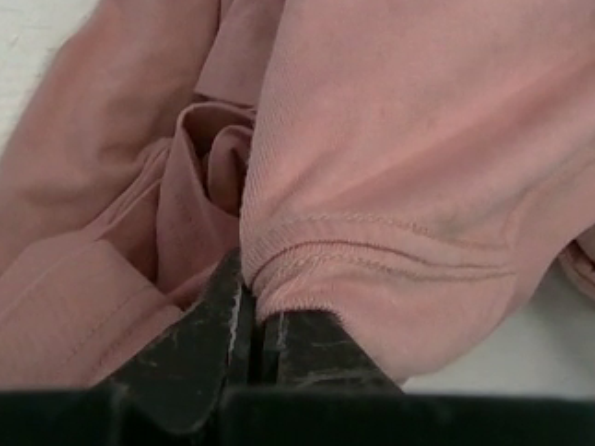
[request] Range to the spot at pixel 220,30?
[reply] around 9.2 inches
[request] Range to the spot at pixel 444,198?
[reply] around 6.0 inches
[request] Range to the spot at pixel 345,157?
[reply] around 5.7 inches
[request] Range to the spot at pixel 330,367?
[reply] around 3.5 inches
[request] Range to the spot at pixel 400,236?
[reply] around 5.6 inches
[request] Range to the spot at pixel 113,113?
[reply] around 9.1 inches
